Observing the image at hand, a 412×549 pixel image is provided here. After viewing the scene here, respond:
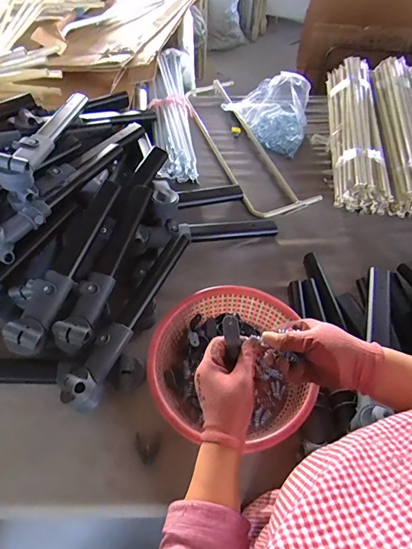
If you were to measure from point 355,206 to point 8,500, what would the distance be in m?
1.002

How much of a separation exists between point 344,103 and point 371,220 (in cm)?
47.3

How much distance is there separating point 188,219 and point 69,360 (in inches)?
17.93

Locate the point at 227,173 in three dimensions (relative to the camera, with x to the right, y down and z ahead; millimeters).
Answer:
(64, -306, 1099)

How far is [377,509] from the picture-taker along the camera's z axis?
24.5 centimetres

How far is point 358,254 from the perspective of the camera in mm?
898

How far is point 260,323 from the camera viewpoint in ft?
2.512

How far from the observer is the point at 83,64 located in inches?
47.37

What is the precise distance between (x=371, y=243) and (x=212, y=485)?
740mm

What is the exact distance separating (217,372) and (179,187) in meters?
0.713

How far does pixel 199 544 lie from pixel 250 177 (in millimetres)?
935

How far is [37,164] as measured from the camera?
783 mm

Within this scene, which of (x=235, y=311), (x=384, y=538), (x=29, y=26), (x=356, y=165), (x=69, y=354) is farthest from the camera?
(x=29, y=26)

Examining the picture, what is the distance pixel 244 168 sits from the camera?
1106 mm

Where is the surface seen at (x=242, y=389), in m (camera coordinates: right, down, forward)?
(0.041, 0.132, 0.415)

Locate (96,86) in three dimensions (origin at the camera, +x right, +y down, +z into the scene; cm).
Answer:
(-37.0, -63.3, 121.7)

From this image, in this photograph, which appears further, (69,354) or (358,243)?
(358,243)

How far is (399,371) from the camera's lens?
412 millimetres

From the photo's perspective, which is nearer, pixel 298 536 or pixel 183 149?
pixel 298 536

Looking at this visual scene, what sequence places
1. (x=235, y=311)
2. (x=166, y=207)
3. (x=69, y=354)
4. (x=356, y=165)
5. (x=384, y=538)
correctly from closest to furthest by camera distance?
(x=384, y=538), (x=69, y=354), (x=235, y=311), (x=166, y=207), (x=356, y=165)

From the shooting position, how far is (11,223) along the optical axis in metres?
0.729

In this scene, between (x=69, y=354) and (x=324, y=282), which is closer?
(x=69, y=354)

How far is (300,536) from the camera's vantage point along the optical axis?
23.3 centimetres
